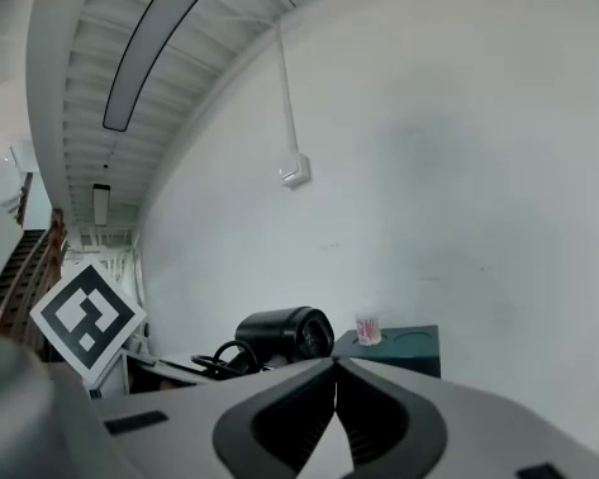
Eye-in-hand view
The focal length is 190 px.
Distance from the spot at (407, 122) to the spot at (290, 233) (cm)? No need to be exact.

Around 47 cm.

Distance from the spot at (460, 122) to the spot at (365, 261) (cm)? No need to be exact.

Around 43 cm.

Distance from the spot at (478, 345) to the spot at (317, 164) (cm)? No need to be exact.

Around 66 cm.

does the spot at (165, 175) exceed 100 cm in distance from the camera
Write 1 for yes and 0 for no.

1

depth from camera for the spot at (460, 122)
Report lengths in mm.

330 mm or so.

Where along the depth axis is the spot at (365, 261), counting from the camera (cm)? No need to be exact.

47 cm.

